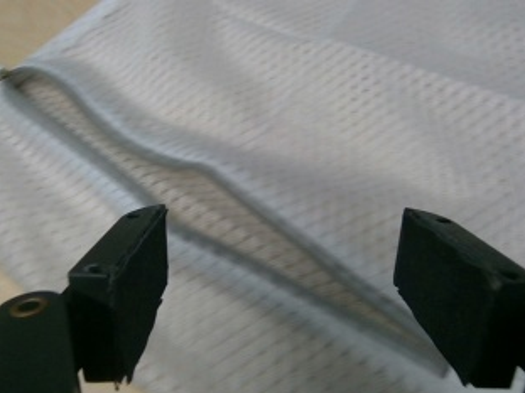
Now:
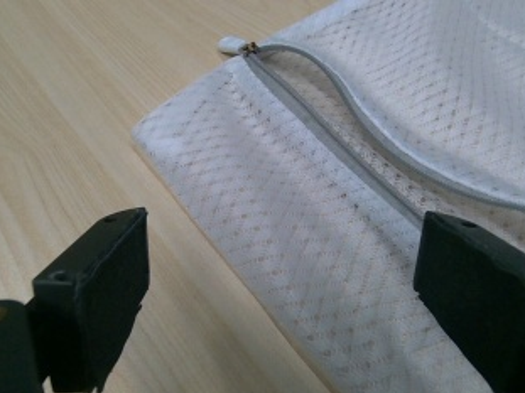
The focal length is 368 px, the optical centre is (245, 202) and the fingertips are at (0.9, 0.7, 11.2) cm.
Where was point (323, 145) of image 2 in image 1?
[66, 148]
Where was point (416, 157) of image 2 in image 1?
[138, 140]
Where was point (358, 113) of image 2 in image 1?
[90, 115]
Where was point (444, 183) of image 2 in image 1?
[151, 157]
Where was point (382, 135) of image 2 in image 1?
[111, 129]
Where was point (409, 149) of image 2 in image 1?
[137, 134]
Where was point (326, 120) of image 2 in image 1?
[71, 125]
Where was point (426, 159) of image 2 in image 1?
[149, 139]
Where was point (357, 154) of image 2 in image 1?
[96, 149]
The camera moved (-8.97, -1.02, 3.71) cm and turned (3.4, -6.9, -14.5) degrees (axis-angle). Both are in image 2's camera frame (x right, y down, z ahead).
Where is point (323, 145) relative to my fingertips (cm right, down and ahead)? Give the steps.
Same point in image 1: (66, 148)
Lens distortion: small
With the camera's turn undone = (66, 148) rotated by (-3.4, 6.9, 14.5) degrees = (134, 137)
Shift in x = 134 - 323 = -189 px
Pixels from centre = 134 - 245 = -111 px
Depth = (focal length * move right - pixels from centre * move ahead) / shift = (368 * (-8.97) - (-111) * 3.71) / (-189) = (-3300.96 - (-411.81)) / (-189) = -2889.15 / (-189) = 15.3 cm
Right of the camera = (x - centre x) * depth / focal length = (323 - 245) * 15.3 / 368 = 3.2 cm
Down from the camera = (y - centre y) * depth / focal length = (145 - 202) * 15.3 / 368 = -2.4 cm
From the fingertips = (right, down, depth) - fingertips = (3.2, -2.4, 15.3) - (0.9, 0.7, 11.2) = (2.3, -3.1, 4.1) cm
Between the fingers? no
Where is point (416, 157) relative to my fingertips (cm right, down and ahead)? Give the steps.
Same point in image 1: (138, 140)
Lens distortion: small
With the camera's turn undone = (138, 140) rotated by (-3.4, 6.9, 14.5) degrees = (200, 145)
Shift in x = 200 - 416 = -216 px
Pixels from centre = 200 - 245 = -45 px
Depth = (focal length * move right - pixels from centre * move ahead) / shift = (368 * (-8.97) - (-45) * 3.71) / (-216) = (-3300.96 - (-166.95)) / (-216) = -3134.01 / (-216) = 14.5 cm
Right of the camera = (x - centre x) * depth / focal length = (416 - 245) * 14.5 / 368 = 6.7 cm
Down from the camera = (y - centre y) * depth / focal length = (157 - 202) * 14.5 / 368 = -1.8 cm
From the fingertips = (right, down, depth) - fingertips = (6.7, -1.8, 14.5) - (0.9, 0.7, 11.2) = (5.8, -2.5, 3.3) cm
Between the fingers? no
